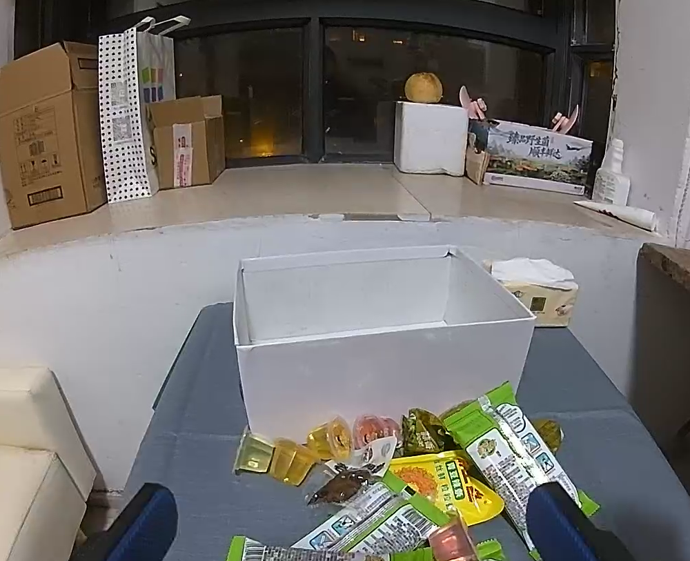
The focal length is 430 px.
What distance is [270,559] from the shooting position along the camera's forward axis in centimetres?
24.7

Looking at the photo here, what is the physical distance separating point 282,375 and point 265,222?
14.12 inches

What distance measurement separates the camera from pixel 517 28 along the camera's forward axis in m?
1.009

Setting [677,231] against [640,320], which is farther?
[640,320]

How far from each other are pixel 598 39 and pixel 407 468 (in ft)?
4.129

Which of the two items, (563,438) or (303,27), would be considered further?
(303,27)

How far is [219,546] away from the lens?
282mm

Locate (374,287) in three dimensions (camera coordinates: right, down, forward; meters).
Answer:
(0.039, 0.009, 0.565)

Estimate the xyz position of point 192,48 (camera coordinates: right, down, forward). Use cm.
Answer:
(-41.8, -67.1, 101.3)

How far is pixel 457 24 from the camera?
100.5 centimetres

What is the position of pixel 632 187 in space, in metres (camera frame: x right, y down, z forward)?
(0.667, -0.255, 0.824)

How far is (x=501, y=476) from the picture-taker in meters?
0.306

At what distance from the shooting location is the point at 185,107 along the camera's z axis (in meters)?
0.853

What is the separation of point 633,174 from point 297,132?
0.878m

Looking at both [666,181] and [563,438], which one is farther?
[666,181]

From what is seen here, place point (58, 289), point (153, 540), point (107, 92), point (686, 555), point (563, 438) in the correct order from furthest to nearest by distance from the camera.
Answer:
point (107, 92), point (58, 289), point (563, 438), point (686, 555), point (153, 540)

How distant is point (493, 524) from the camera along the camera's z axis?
0.977 feet

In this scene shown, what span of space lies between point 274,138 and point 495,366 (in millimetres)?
958

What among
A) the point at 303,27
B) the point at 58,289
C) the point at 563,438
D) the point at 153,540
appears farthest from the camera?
the point at 303,27

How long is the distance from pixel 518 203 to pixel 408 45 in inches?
23.19

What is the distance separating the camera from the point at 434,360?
1.238 feet

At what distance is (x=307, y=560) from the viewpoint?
9.66 inches

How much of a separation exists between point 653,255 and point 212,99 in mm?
1115
